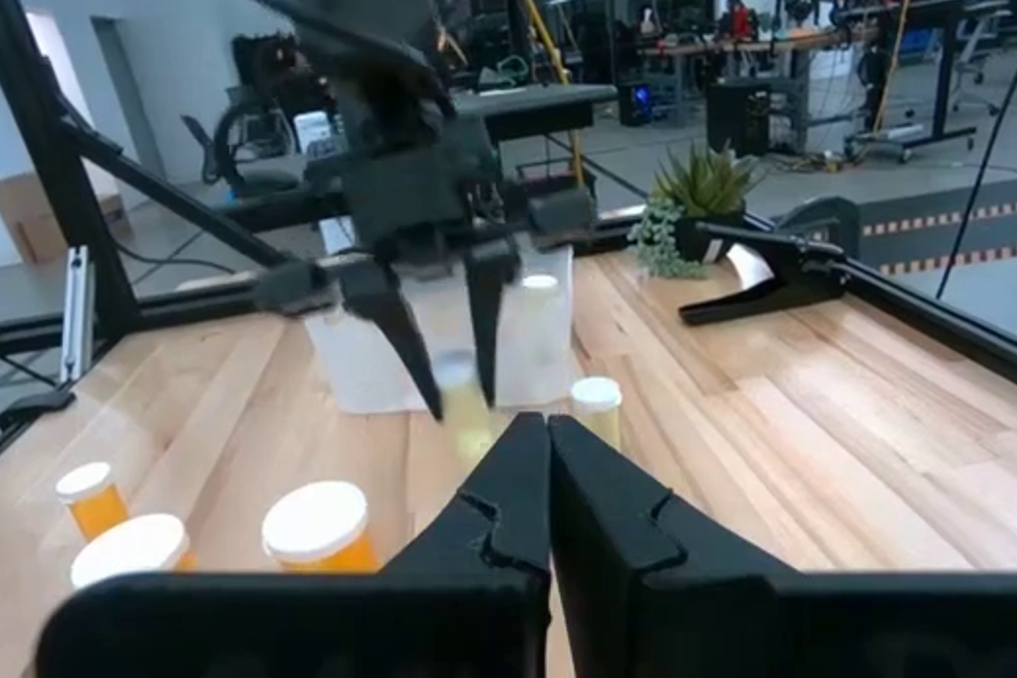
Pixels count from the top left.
To reach the bottle cap near [89, 481] in this image, which way should the green plant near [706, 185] go vertically?
Answer: down
In this wrist photo, which way must the bottle cap near [89, 481] be shifted sideways to sit at the horizontal centre?
Answer: right
What should the robot do to move the bottle cap near [89, 481] to where the white cap near [314, 520] is? Give the distances along the camera's left/right, up/down and forward/back.
Answer: right 136 mm, down 2 mm, back 59 mm
